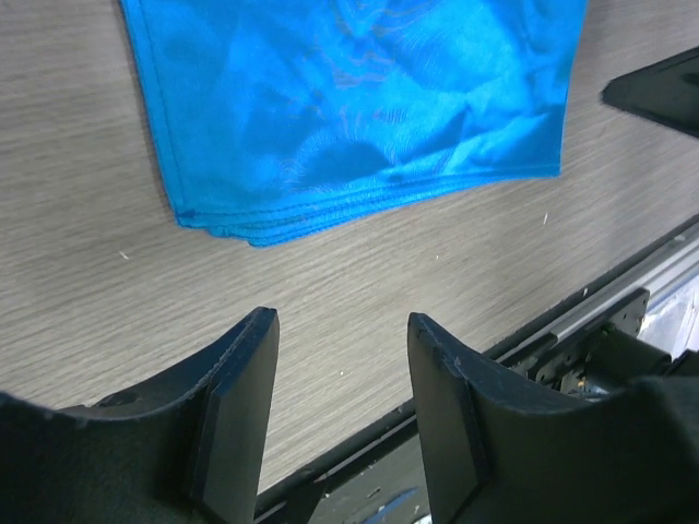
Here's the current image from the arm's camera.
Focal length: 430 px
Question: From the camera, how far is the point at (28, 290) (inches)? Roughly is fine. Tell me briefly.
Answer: Looks like 6 inches.

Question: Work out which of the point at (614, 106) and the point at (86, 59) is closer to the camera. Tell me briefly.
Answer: The point at (86, 59) is closer to the camera.

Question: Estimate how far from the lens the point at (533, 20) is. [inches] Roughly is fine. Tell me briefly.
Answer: It's roughly 9 inches from the lens.

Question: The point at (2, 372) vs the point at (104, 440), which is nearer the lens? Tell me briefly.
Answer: Going with the point at (104, 440).

